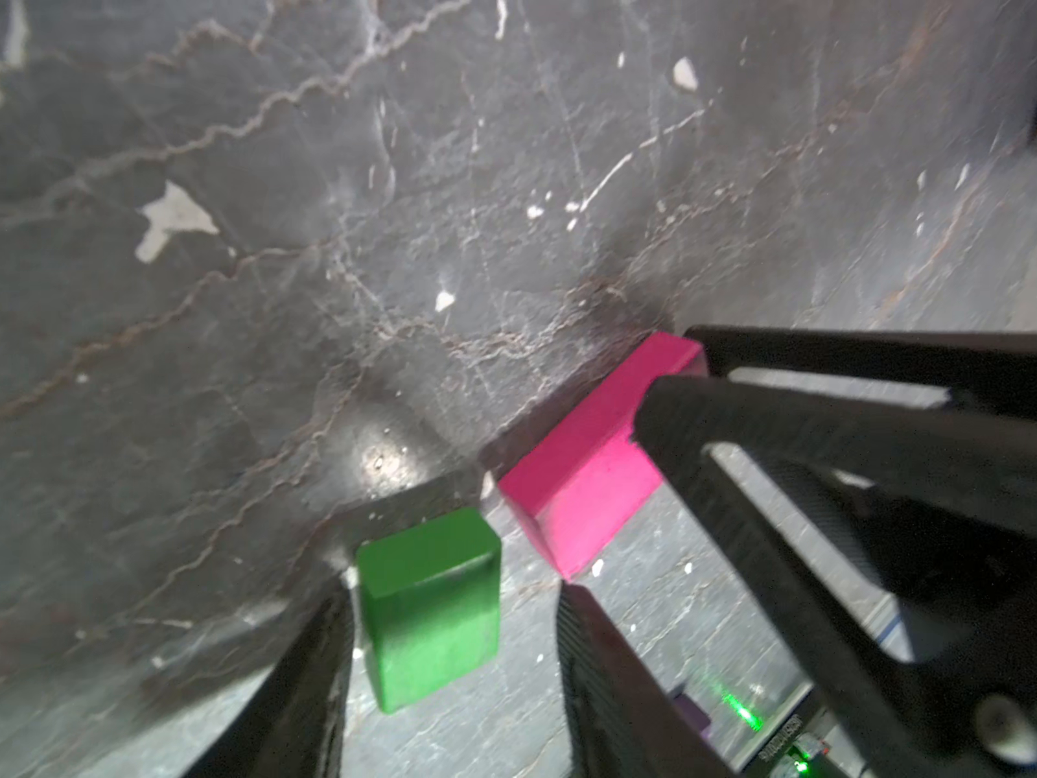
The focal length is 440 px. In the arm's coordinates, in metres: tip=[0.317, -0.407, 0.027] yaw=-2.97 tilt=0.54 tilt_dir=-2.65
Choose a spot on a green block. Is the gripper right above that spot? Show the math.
Green block: at (431, 568)
Spot straight below the gripper: (454, 618)
Offset right in the image ≈ -0.006 m
Offset up in the image ≈ 0.017 m
Image right, in the arm's axes = (cos(yaw), sin(yaw)) = (cos(-2.97), sin(-2.97)) = (-0.985, -0.171)
Image up, in the arm's axes = (-sin(yaw), cos(yaw)) = (0.171, -0.985)
Move = offset right · image right + offset up · image up = -0.006 · (-0.985, -0.171) + 0.017 · (0.171, -0.985) = (0.009, -0.016) m
Target = tip + move = (0.317, -0.407) + (0.009, -0.016) = (0.326, -0.423) m
Distance to move = √(0.009² + (-0.016)²) = 0.018 m
Lined up (within 0.02 m)? 0.018 < 0.02, so yes
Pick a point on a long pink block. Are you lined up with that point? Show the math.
Long pink block: at (582, 482)
Spot straight below the gripper: (454, 618)
Offset right in the image ≈ 0.032 m
Offset up in the image ≈ 0.024 m
Image right, in the arm's axes = (cos(yaw), sin(yaw)) = (cos(-2.97), sin(-2.97)) = (-0.985, -0.171)
Image up, in the arm's axes = (-sin(yaw), cos(yaw)) = (0.171, -0.985)
Move = offset right · image right + offset up · image up = 0.032 · (-0.985, -0.171) + 0.024 · (0.171, -0.985) = (-0.027, -0.029) m
Target = tip + move = (0.317, -0.407) + (-0.027, -0.029) = (0.290, -0.436) m
Distance to move = √((-0.027)² + (-0.029)²) = 0.040 m
Lined up (within 0.02 m)? 0.040 ≥ 0.02, so no
